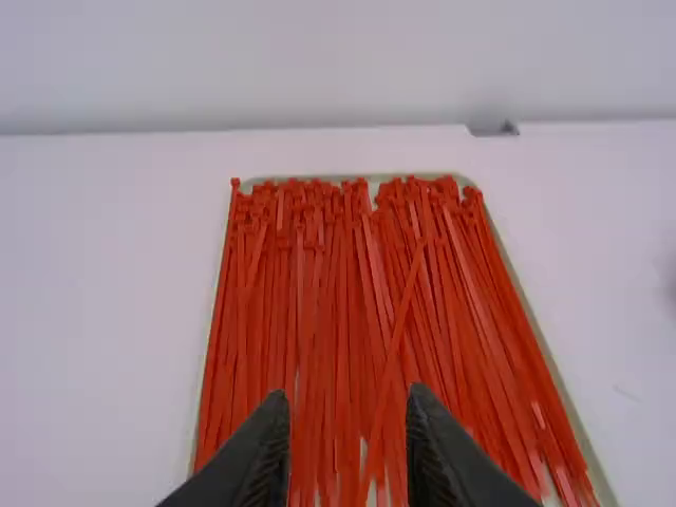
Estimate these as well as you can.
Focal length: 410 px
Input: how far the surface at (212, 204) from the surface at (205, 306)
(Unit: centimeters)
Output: I'd say 13.1 centimeters.
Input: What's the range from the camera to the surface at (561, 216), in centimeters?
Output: Depth: 43.5 centimeters.
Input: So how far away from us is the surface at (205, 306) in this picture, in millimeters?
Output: Estimated at 344 millimeters.
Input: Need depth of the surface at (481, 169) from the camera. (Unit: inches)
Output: 19.1 inches.
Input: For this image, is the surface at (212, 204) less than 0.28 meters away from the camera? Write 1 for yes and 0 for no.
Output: 0
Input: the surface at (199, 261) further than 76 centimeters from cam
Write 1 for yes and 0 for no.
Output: 0
